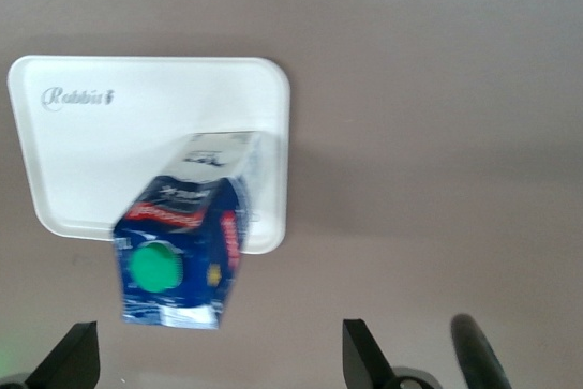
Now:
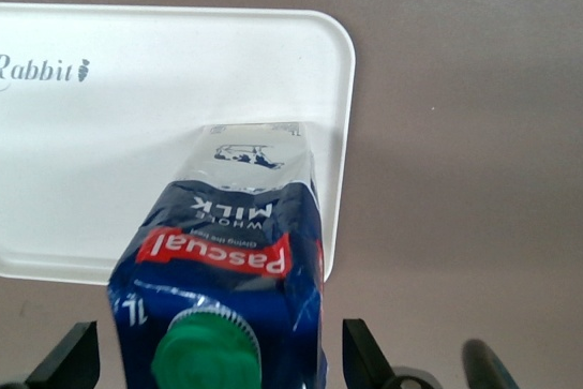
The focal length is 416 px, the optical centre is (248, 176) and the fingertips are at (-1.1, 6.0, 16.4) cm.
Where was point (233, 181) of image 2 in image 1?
[192, 175]
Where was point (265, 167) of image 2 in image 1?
[214, 166]
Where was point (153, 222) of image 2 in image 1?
[140, 199]
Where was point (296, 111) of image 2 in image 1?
[251, 124]
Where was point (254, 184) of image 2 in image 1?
[204, 177]
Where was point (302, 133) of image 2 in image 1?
[249, 141]
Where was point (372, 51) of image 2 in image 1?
[303, 83]
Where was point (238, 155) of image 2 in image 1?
[199, 158]
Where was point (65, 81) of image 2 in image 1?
[98, 105]
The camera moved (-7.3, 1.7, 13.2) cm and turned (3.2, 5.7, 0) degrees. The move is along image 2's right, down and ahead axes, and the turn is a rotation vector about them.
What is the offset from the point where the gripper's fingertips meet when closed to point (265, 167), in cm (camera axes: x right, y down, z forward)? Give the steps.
Same point in image 1: (214, 166)
Lens distortion: small
With the camera's turn undone = (214, 166) rotated by (-3.2, -5.7, 0) degrees = (172, 189)
Parallax in x = 172 - 265 = -93 px
Pixels from centre = 172 - 248 = -76 px
Depth = (focal length * move right - pixels from centre * move ahead) / parallax = (416 * (-7.3) - (-76) * 13.2) / (-93) = (-3036.8 - (-1003.2)) / (-93) = -2033.6 / (-93) = 21.9 cm
Right of the camera = (x - centre x) * depth / focal length = (265 - 248) * 21.9 / 416 = 0.9 cm
Down from the camera = (y - centre y) * depth / focal length = (167 - 176) * 21.9 / 416 = -0.5 cm
From the fingertips = (right, down, depth) - fingertips = (0.9, -0.5, 21.9) - (-1.1, 6.0, 16.4) = (2.0, -6.5, 5.5) cm
Between the fingers? no
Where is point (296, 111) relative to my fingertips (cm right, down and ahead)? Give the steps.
Same point in image 1: (251, 124)
Lens distortion: small
With the camera's turn undone = (251, 124) rotated by (-3.2, -5.7, 0) degrees = (210, 147)
Parallax in x = 210 - 296 = -86 px
Pixels from centre = 210 - 248 = -38 px
Depth = (focal length * move right - pixels from centre * move ahead) / parallax = (416 * (-7.3) - (-38) * 13.2) / (-86) = (-3036.8 - (-501.6)) / (-86) = -2535.2 / (-86) = 29.5 cm
Right of the camera = (x - centre x) * depth / focal length = (296 - 248) * 29.5 / 416 = 3.4 cm
Down from the camera = (y - centre y) * depth / focal length = (111 - 176) * 29.5 / 416 = -4.6 cm
From the fingertips = (right, down, depth) - fingertips = (3.4, -4.6, 29.5) - (-1.1, 6.0, 16.4) = (4.5, -10.6, 13.1) cm
Between the fingers? no
